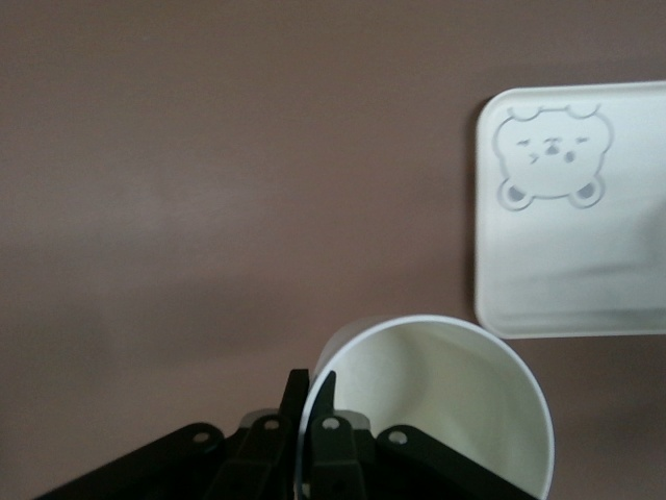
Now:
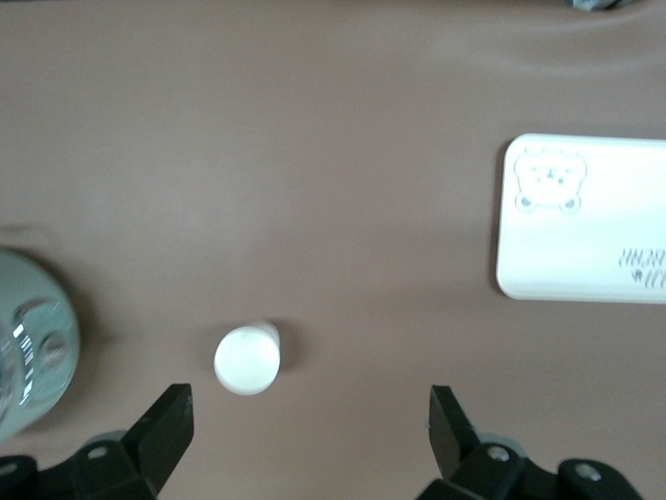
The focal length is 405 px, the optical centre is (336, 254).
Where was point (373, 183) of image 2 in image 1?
[278, 187]
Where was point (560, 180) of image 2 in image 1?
[569, 156]
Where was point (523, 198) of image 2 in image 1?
[512, 189]
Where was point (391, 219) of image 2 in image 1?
[311, 238]
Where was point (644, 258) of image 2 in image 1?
out of view
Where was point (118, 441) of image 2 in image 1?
on the gripper
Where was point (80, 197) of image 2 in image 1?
out of view
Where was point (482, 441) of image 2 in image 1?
on the gripper
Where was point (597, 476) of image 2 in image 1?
on the gripper
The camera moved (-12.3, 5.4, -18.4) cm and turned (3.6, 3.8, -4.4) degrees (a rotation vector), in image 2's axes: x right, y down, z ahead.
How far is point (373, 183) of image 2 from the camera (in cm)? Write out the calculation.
Same point in image 1: (278, 187)
Lens distortion: small
Corrected for the turn = (278, 187) rotated by (-3.6, -3.8, 4.4) degrees = (255, 207)
Disparity in x = 255 - 373 = -118 px
Pixels from centre = 255 - 336 = -81 px
Depth = (focal length * move right - pixels from centre * move ahead) / disparity = (405 * (-12.3) - (-81) * (-18.4)) / (-118) = (-4981.5 - 1490.4) / (-118) = -6471.9 / (-118) = 54.8 cm
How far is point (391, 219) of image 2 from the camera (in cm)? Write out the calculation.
Same point in image 1: (311, 238)
Lens distortion: small
Corrected for the turn = (311, 238) rotated by (-3.6, -3.8, 4.4) degrees = (284, 261)
Disparity in x = 284 - 391 = -107 px
Pixels from centre = 284 - 336 = -52 px
Depth = (focal length * move right - pixels from centre * move ahead) / disparity = (405 * (-12.3) - (-52) * (-18.4)) / (-107) = (-4981.5 - 956.8) / (-107) = -5938.3 / (-107) = 55.5 cm
